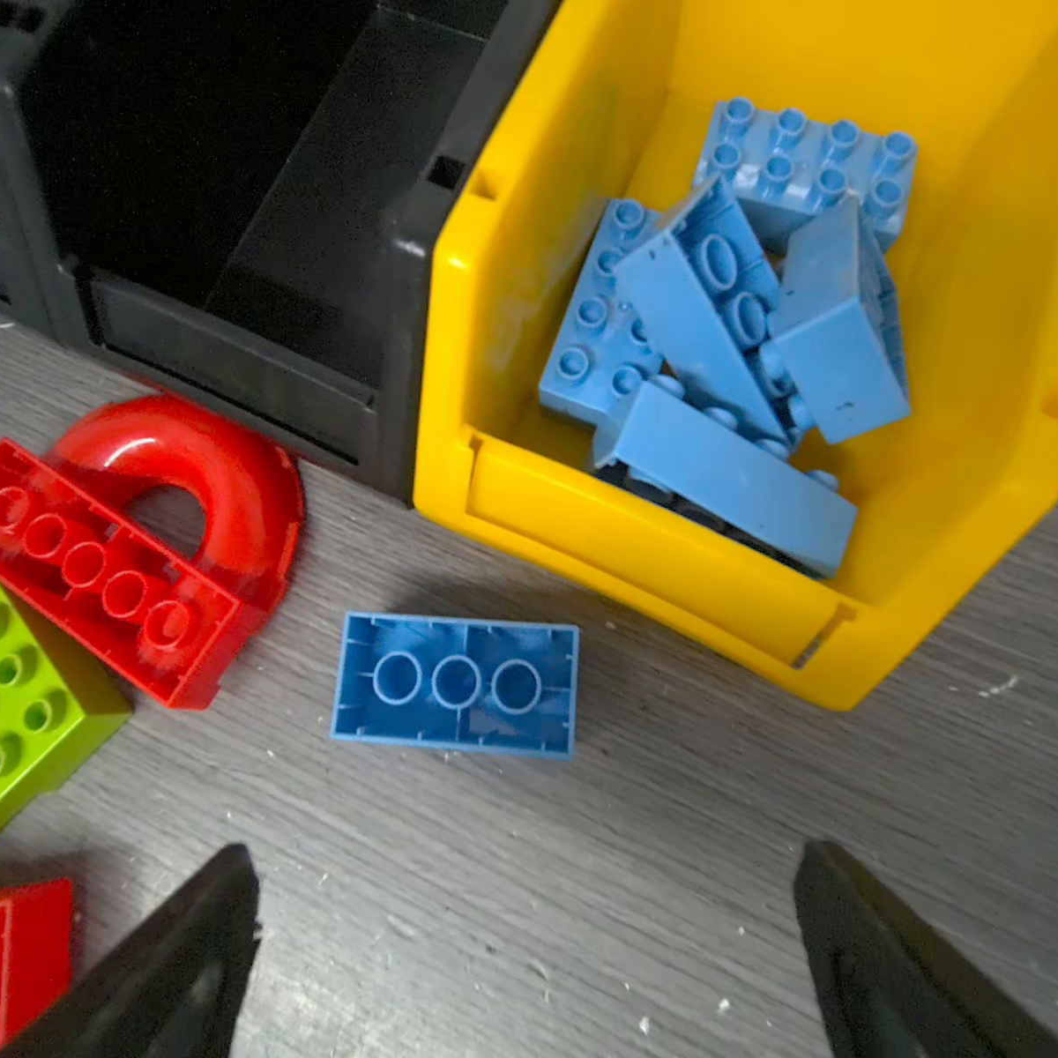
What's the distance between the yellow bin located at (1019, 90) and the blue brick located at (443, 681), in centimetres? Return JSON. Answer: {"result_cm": 21.2}
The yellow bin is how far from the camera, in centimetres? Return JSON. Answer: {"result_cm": 15.6}
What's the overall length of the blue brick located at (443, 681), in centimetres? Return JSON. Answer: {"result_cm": 6.3}
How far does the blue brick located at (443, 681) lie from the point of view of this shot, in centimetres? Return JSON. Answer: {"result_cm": 16.1}
